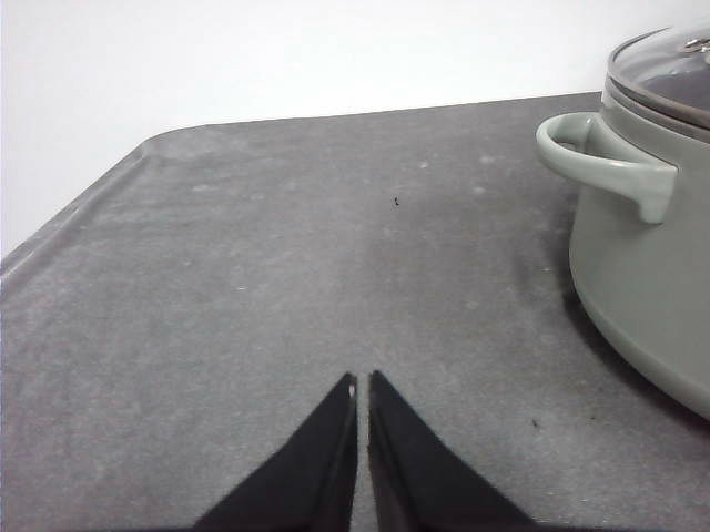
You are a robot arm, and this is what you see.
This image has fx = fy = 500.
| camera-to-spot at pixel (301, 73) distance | 0.69 meters. |
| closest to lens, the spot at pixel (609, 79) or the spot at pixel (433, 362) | The spot at pixel (609, 79). |
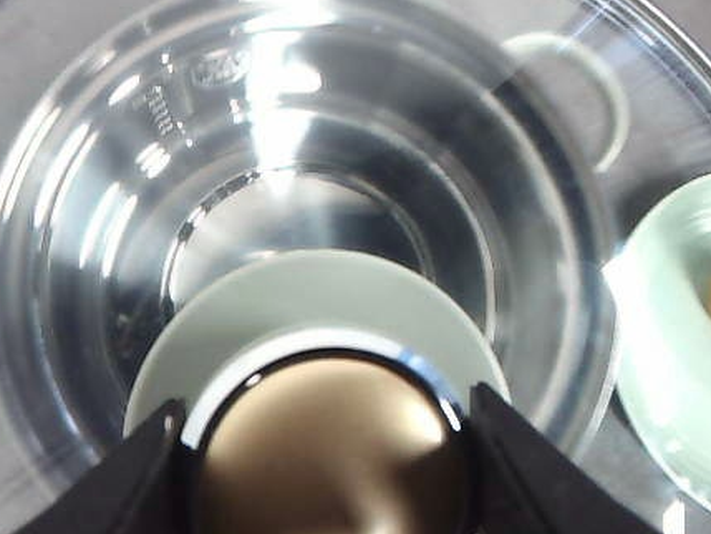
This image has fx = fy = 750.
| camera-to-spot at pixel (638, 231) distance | 0.44 meters. |
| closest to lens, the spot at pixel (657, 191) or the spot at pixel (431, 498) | The spot at pixel (431, 498). |
